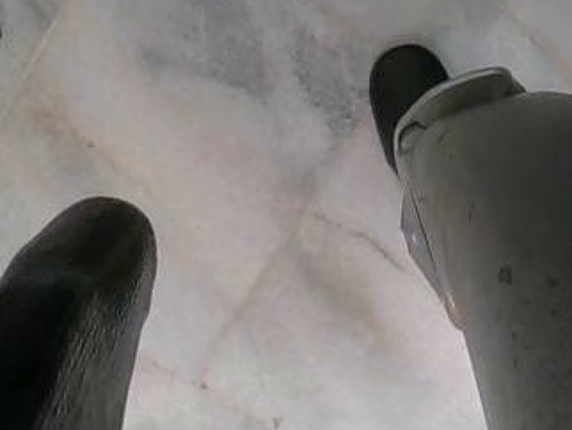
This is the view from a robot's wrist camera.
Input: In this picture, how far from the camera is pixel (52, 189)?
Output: ~61.7 cm
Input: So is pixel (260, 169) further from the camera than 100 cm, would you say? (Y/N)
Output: N
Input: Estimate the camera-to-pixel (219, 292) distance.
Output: ~62.5 cm
